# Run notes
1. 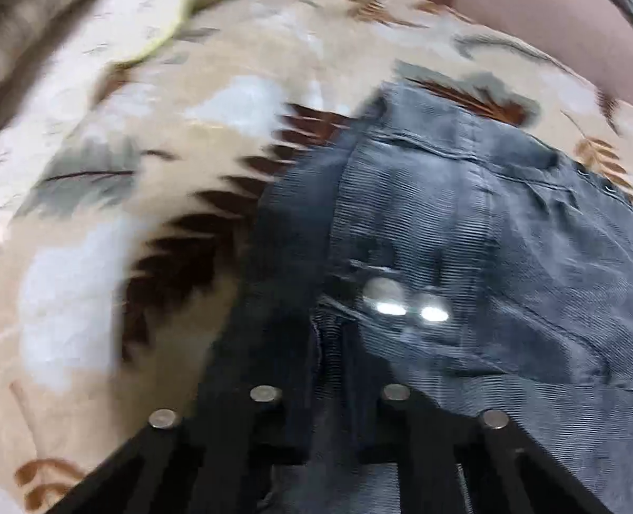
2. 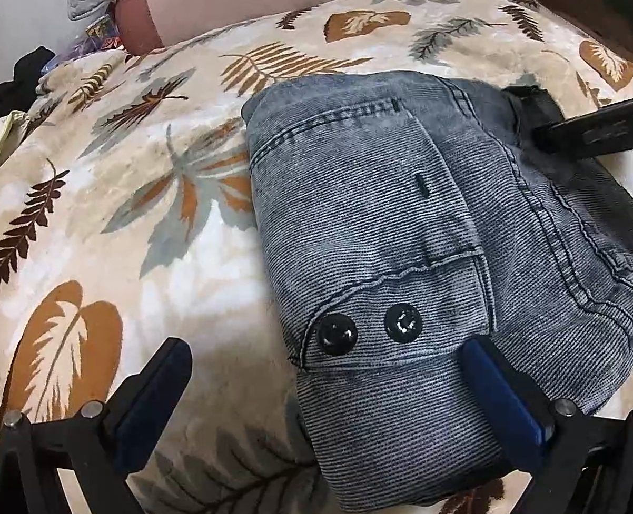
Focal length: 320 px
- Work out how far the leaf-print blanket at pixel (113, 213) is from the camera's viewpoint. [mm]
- Looks like 212 millimeters.
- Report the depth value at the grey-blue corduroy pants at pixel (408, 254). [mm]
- 113 millimeters, roughly.
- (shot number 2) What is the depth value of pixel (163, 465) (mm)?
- 118 millimeters.
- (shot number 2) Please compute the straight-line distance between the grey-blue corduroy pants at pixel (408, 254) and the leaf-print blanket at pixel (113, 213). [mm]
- Just about 217 millimeters.
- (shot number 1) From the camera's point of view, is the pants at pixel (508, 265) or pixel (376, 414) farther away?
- the pants at pixel (508, 265)
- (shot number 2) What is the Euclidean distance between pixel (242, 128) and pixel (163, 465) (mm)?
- Just about 238 millimeters.
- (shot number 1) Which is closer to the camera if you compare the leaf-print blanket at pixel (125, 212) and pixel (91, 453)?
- Should be pixel (91, 453).
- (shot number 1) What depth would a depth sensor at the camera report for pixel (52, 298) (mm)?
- The depth is 129 millimeters.
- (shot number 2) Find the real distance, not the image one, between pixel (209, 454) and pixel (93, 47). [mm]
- I'd say 747 millimeters.
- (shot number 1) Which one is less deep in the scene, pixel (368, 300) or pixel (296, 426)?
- Pixel (296, 426) is closest.
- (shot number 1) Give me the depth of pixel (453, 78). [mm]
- Somewhere near 232 millimeters.
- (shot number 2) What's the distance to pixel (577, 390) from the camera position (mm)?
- I'd estimate 74 millimeters.
